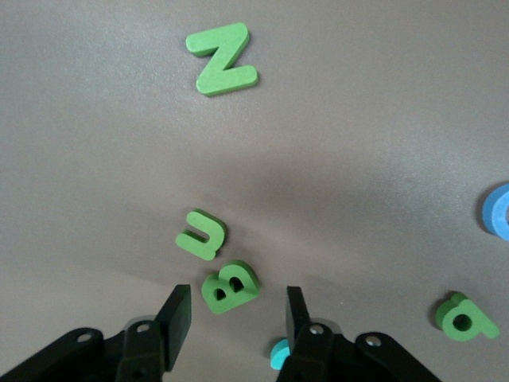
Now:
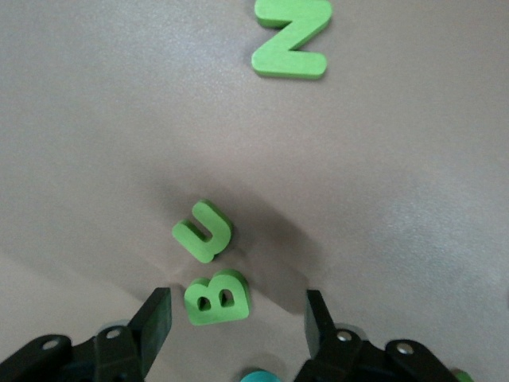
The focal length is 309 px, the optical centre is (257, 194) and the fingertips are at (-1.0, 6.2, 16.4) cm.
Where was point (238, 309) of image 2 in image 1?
[249, 292]
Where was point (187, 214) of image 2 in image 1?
[184, 225]
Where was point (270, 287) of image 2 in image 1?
[271, 267]
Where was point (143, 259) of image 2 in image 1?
[160, 271]
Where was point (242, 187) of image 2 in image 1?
[222, 190]
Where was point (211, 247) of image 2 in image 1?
[211, 245]
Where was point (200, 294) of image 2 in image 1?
[213, 287]
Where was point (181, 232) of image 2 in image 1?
[184, 241]
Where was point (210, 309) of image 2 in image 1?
[225, 297]
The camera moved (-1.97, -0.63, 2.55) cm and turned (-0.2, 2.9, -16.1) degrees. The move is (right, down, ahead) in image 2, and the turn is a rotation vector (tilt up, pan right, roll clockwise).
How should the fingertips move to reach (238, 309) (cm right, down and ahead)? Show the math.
In image 1: (249, 292)
Lens distortion: small
Without the rotation = (249, 292) rotated by (0.2, -2.9, 16.1) degrees = (207, 283)
Shift in x = 207 - 238 = -31 px
Pixels from centre = 207 - 257 = -50 px
Depth = (focal length * move right - pixels from centre * move ahead) / shift = (309 * (-1.97) - (-50) * 2.55) / (-31) = (-608.73 - (-127.5)) / (-31) = -481.23 / (-31) = 15.5 cm
Right of the camera = (x - centre x) * depth / focal length = (238 - 257) * 15.5 / 309 = -1.0 cm
Down from the camera = (y - centre y) * depth / focal length = (309 - 194) * 15.5 / 309 = 5.8 cm
From the fingertips = (right, down, depth) - fingertips = (-1.0, 5.8, 15.5) - (-1.0, 6.2, 16.4) = (0.0, -0.4, -0.9) cm
Between the fingers? yes
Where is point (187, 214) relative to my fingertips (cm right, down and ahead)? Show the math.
In image 1: (184, 225)
Lens distortion: small
Without the rotation = (184, 225) rotated by (0.2, -2.9, 16.1) degrees = (162, 200)
Shift in x = 162 - 187 = -25 px
Pixels from centre = 162 - 257 = -95 px
Depth = (focal length * move right - pixels from centre * move ahead) / shift = (309 * (-1.97) - (-95) * 2.55) / (-25) = (-608.73 - (-242.25)) / (-25) = -366.48 / (-25) = 14.7 cm
Right of the camera = (x - centre x) * depth / focal length = (187 - 257) * 14.7 / 309 = -3.3 cm
Down from the camera = (y - centre y) * depth / focal length = (214 - 194) * 14.7 / 309 = 1.0 cm
From the fingertips = (right, down, depth) - fingertips = (-3.3, 1.0, 14.7) - (-1.0, 6.2, 16.4) = (-2.3, -5.2, -1.7) cm
Between the fingers? no
